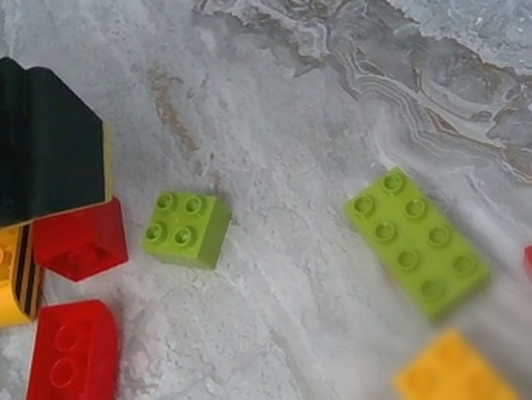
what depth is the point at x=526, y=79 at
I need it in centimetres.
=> 28.1 cm.
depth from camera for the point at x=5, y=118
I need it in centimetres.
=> 22.5 cm.
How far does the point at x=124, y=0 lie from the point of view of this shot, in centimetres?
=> 40.9 cm.
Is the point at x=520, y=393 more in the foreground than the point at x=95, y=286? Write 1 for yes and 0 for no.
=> 1
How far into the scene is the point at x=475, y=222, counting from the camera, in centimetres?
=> 26.0 cm.
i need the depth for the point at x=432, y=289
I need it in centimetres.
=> 23.6 cm.
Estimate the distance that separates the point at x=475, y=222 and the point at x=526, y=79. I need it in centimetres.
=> 7.8 cm.
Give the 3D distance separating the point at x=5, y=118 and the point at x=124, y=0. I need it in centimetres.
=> 21.0 cm.
